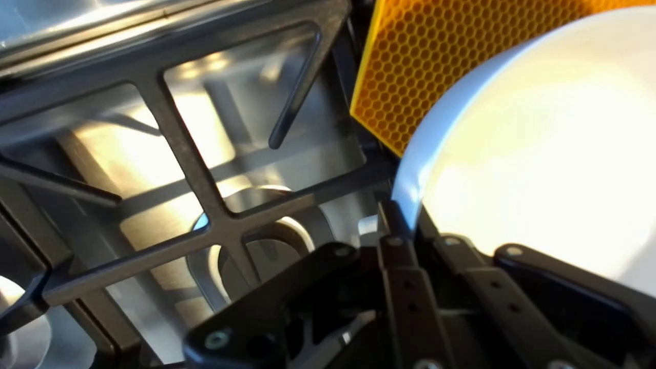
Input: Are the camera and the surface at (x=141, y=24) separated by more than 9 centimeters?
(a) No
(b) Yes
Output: (b) Yes
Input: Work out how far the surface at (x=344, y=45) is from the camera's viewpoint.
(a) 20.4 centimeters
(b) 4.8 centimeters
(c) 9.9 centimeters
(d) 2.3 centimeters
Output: (a) 20.4 centimeters
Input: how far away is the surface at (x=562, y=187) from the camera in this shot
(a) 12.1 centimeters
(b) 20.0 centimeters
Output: (b) 20.0 centimeters
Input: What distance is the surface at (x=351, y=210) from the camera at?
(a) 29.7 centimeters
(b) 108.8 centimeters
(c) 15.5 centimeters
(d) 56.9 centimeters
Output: (a) 29.7 centimeters
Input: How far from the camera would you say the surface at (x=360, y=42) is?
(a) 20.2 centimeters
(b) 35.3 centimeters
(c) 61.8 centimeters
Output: (a) 20.2 centimeters
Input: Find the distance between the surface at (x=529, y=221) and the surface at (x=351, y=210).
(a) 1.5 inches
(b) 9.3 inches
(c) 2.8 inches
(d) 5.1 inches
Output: (d) 5.1 inches
